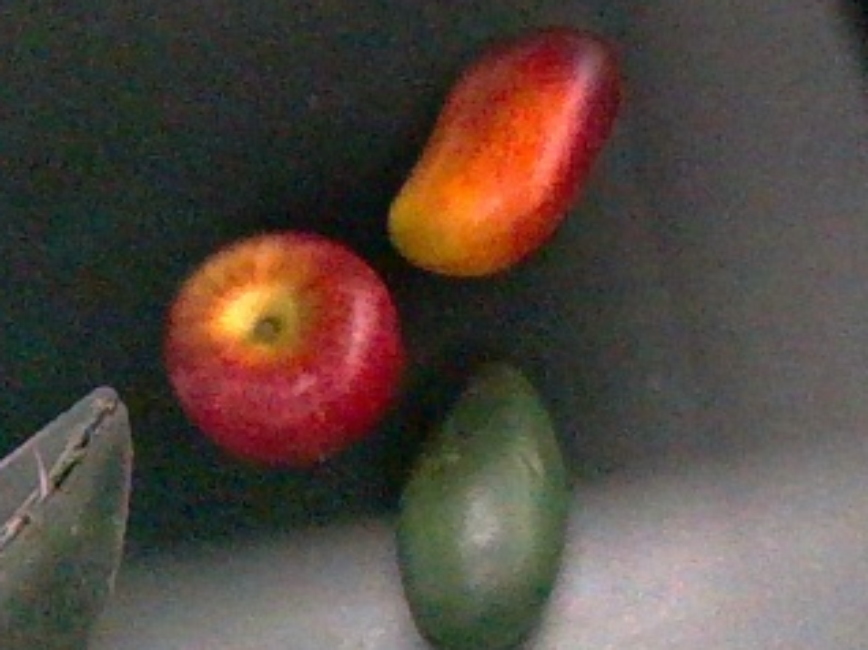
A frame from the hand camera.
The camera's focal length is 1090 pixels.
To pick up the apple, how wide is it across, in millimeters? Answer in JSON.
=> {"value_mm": 79}
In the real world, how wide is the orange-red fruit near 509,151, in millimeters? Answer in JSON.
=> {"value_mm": 62}
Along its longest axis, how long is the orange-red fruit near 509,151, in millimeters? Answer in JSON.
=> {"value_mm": 111}
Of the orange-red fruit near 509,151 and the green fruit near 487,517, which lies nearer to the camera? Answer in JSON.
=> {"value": "green fruit"}
